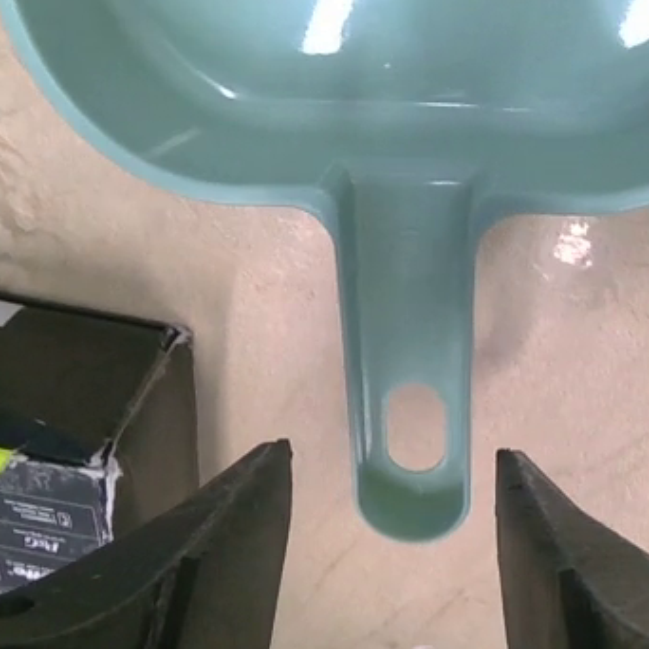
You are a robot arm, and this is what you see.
**Straight-line from the fingertips, is the handle at most 0.021 meters away?
(1) Yes (2) No**
2

**Please state how far the handle located at (405,243) has to travel left/right, up/down and forward/back, in directions relative to the camera, to get to the mint-green plastic dustpan located at (416,63).
(1) right 0.002 meters, then up 0.037 meters, then forward 0.004 meters (2) right 0.002 meters, then down 0.037 meters, then forward 0.004 meters**
1

